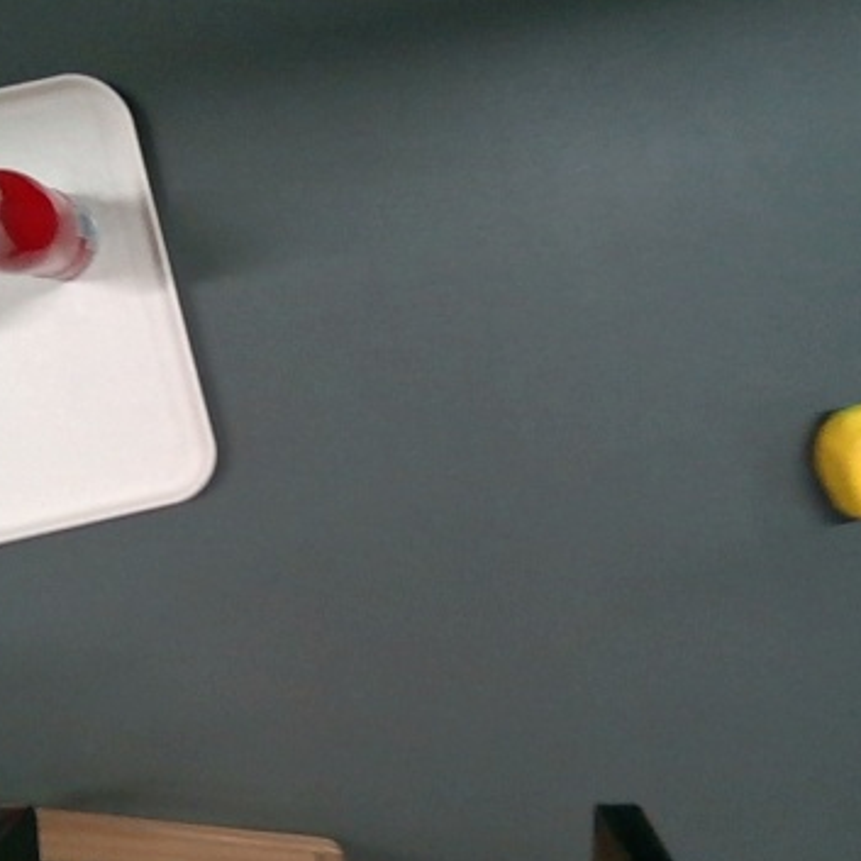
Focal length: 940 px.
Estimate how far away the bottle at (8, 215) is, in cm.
43.2
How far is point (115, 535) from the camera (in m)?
0.62
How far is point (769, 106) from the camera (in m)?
0.60
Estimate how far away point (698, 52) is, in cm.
59.3
